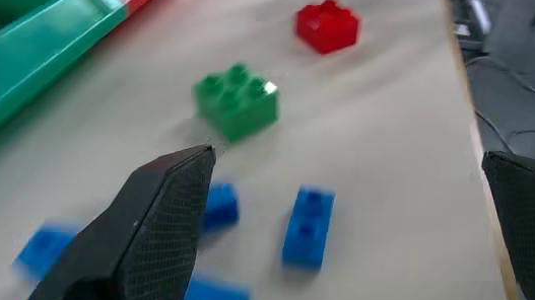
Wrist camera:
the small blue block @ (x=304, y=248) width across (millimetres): 16
